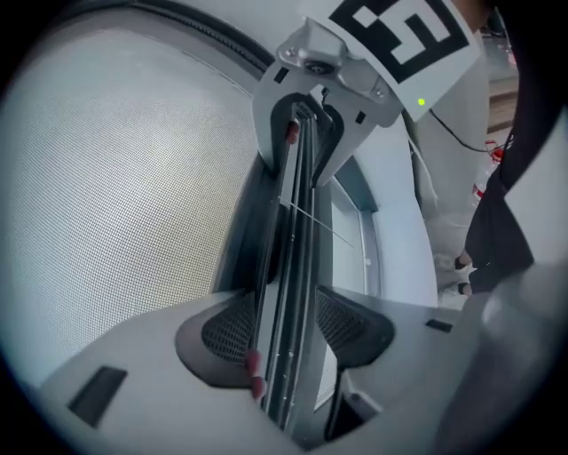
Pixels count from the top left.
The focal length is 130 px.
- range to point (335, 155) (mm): 119
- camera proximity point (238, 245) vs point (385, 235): point (238, 245)
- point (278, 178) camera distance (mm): 158
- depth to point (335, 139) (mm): 110
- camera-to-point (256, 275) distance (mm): 119
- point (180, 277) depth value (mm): 121
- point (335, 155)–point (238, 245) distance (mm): 127
